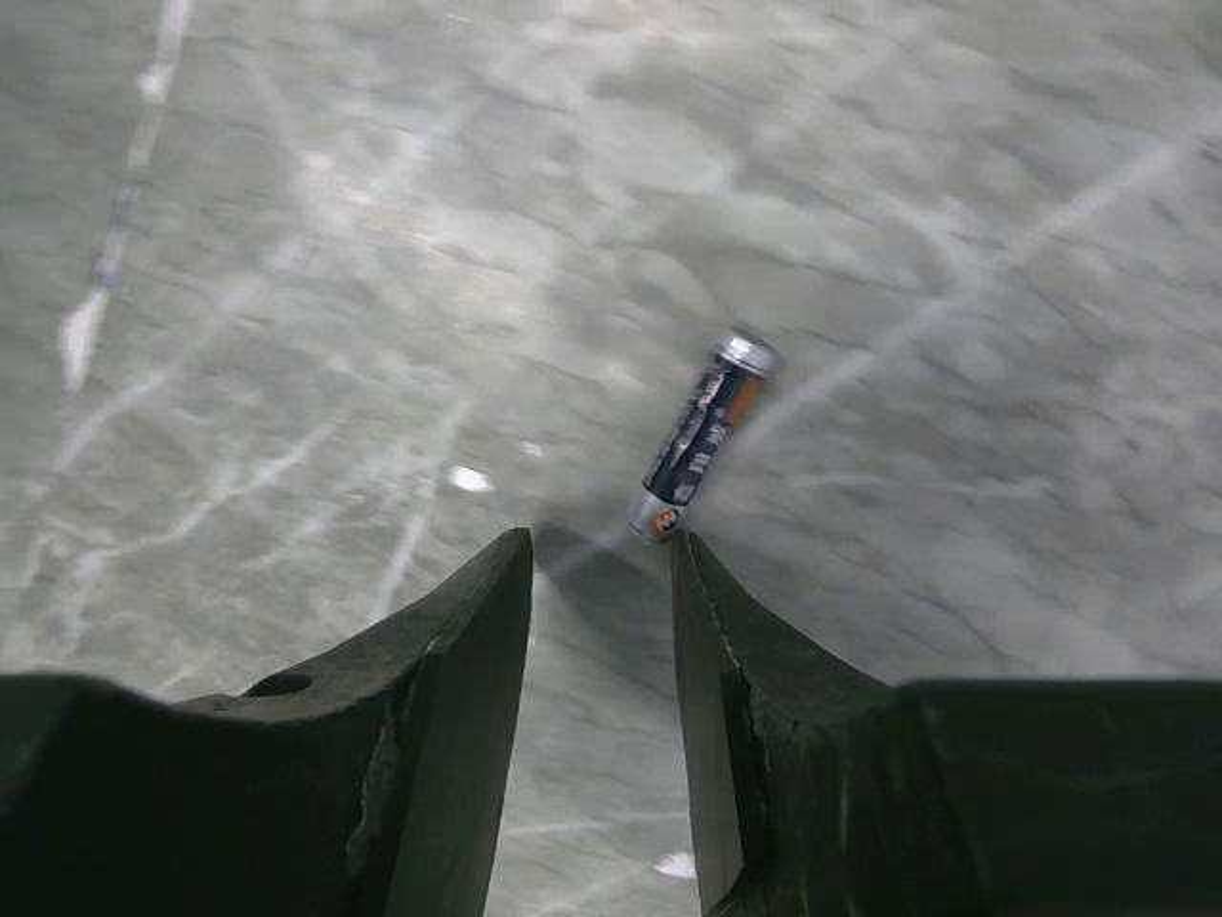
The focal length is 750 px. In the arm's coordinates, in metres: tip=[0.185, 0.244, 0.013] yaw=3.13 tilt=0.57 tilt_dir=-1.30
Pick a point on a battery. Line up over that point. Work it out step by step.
Battery: at (745, 362)
Where the gripper would land: (602, 539)
Gap right in the image ≈ 0.027 m
Gap up in the image ≈ 0.037 m
Image right, in the arm's axes = (cos(yaw), sin(yaw)) = (cos(3.13), sin(3.13)) = (-1.000, 0.012)
Image up, in the arm's axes = (-sin(yaw), cos(yaw)) = (-0.012, -1.000)
Move = gap right * image right + gap up * image up = 0.027 * (-1.000, 0.012) + 0.037 * (-0.012, -1.000) = (-0.027, -0.037) m
New position = tip + move = (0.185, 0.244) + (-0.027, -0.037) = (0.158, 0.207) m
Length of the move = sqrt((-0.027)^2 + (-0.037)^2) = 0.046 m
Lined up before moving (within 0.02 m)? 0.046 >= 0.02, so no
